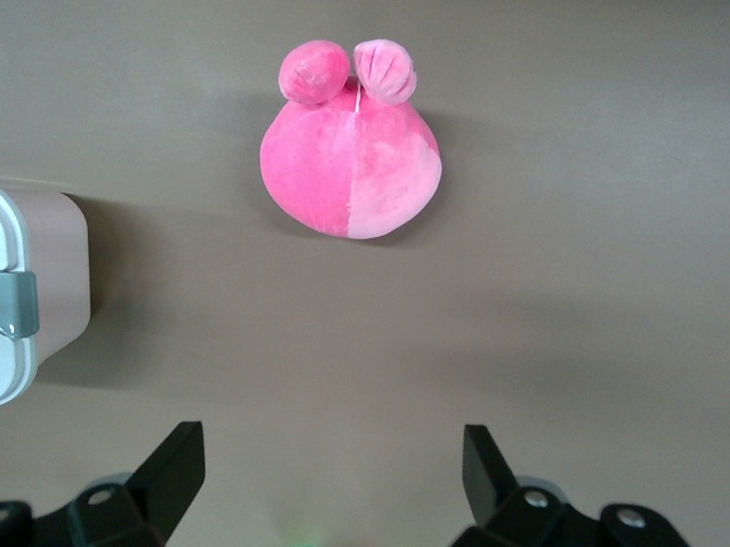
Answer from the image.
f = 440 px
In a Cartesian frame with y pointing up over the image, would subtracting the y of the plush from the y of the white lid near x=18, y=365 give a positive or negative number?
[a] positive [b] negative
[b] negative

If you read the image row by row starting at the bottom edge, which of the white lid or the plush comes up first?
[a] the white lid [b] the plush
[a] the white lid

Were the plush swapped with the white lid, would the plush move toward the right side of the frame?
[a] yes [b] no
[b] no

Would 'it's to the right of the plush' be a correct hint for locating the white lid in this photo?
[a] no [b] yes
[a] no

